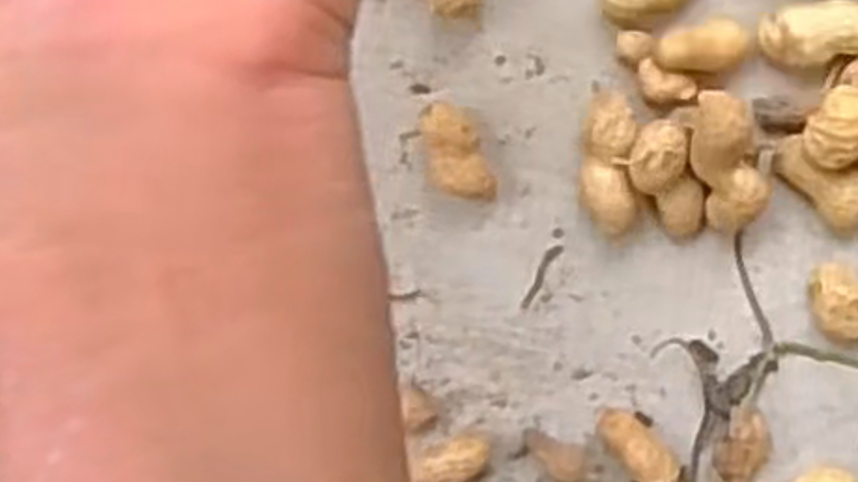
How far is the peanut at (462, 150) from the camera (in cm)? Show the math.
Endpoints: (437, 99), (470, 201)
True span ≈ 2.9 cm
Apparent span = sqrt((470 - 437)^2 + (201 - 99)^2) = 107 px
Focal length ≈ 1300 px
Depth = focal length * true span / apparent span = 1300 * 2.9 / 107 = 35.2 cm
